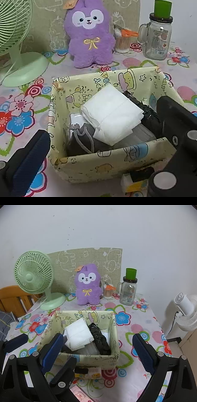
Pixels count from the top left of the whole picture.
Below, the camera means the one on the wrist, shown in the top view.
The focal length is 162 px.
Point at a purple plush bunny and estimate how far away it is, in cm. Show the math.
Position in the image: (88, 34)
Edges: (67, 35), (109, 27)
Apparent size = sqrt((109 - 67)**2 + (35 - 27)**2) = 43 px
True size ~ 12.4 cm
Distance from the camera = focal length * true size / apparent size = 162 * 12.4 / 43 = 46.7 cm
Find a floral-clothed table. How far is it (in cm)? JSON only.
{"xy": [14, 112], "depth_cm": 32.6}
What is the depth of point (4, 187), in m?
0.051
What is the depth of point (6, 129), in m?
0.289
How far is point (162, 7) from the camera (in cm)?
40.6
